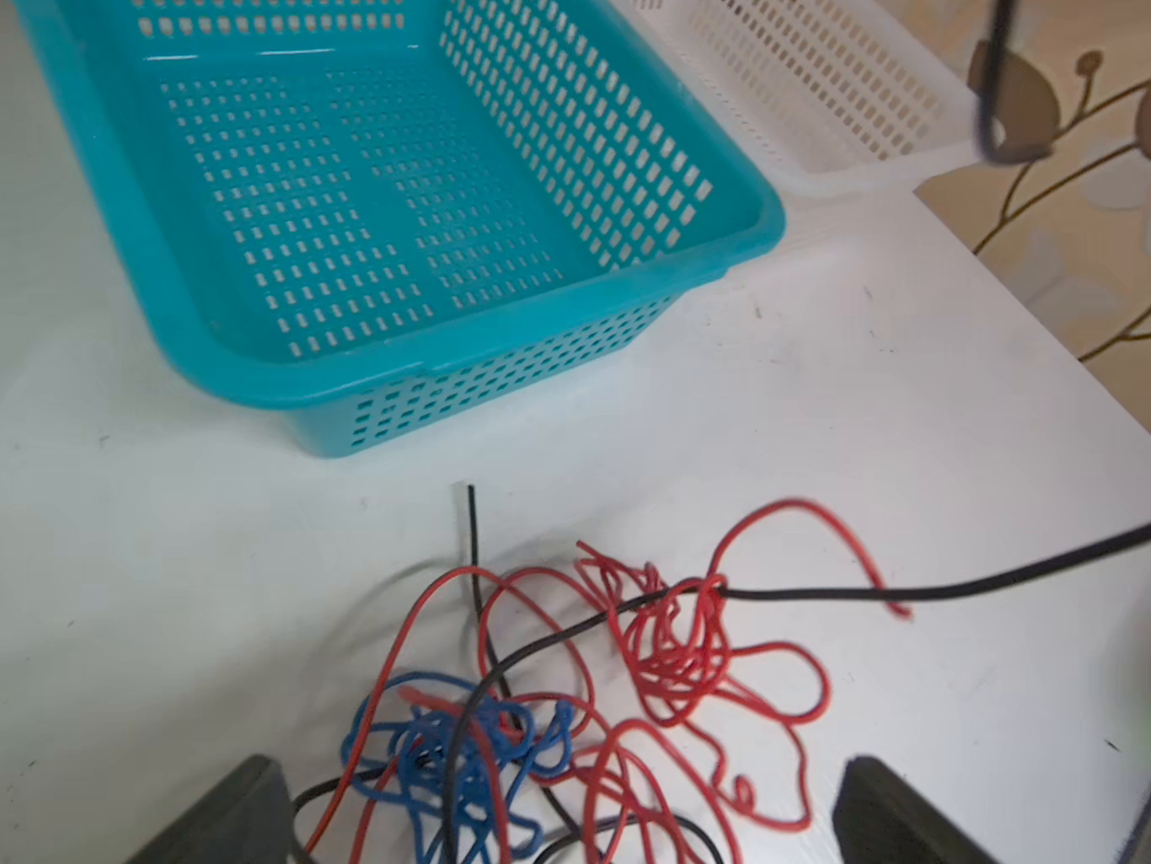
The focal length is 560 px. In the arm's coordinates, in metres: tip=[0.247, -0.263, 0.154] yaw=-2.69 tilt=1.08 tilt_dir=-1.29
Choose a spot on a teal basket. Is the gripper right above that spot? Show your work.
Teal basket: pixel (417, 186)
Going straight down, the gripper lands at: (461, 825)
Gap right in the image: about -0.059 m
Gap up in the image: about 0.321 m
Image right, in the arm's axes = (cos(yaw), sin(yaw)) = (cos(-2.69), sin(-2.69)) = (-0.900, -0.436)
Image up, in the arm's axes = (-sin(yaw), cos(yaw)) = (0.436, -0.900)
Move = gap right * image right + gap up * image up = -0.059 * (-0.900, -0.436) + 0.321 * (0.436, -0.900) = (0.193, -0.263) m
New position = tip + move = (0.247, -0.263) + (0.193, -0.263) = (0.440, -0.526) m
Distance to move = sqrt(0.193^2 + (-0.263)^2) = 0.326 m
Lined up (within 0.02 m)? 0.326 >= 0.02, so no
